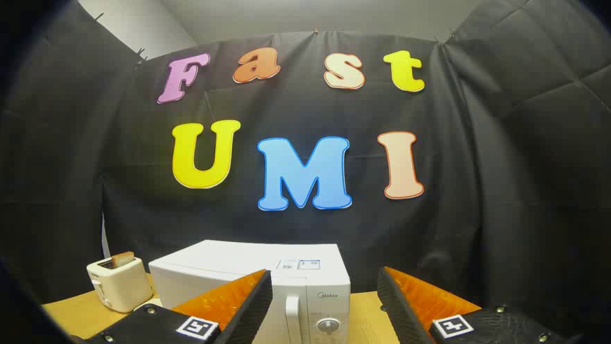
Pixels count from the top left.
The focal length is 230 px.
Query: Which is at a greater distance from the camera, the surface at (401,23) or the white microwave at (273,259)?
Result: The surface at (401,23), by depth.
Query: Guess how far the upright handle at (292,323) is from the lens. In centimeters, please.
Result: It's 28.9 cm away.
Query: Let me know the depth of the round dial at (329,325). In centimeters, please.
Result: Approximately 29.5 cm.
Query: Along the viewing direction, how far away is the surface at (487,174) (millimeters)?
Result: I'd estimate 568 mm.
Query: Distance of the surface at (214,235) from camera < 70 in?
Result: Yes.
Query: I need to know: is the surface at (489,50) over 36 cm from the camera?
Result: Yes.
